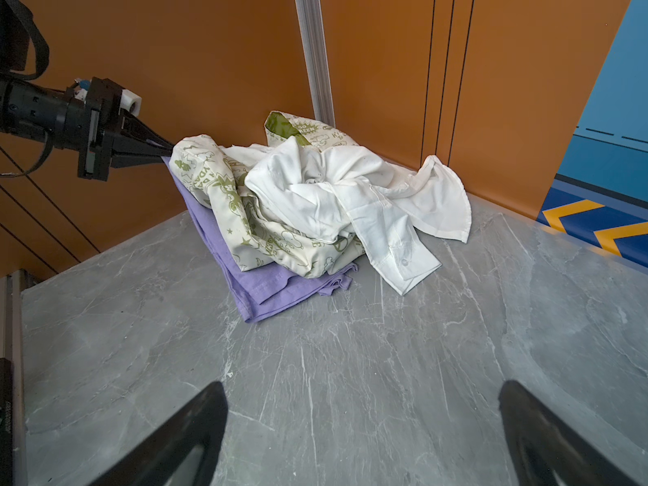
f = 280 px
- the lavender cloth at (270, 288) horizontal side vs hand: Left.
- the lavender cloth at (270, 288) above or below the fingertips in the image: Above.
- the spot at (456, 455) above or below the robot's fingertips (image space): Below.
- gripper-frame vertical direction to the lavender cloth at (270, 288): Down.
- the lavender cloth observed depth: 41.5 cm.
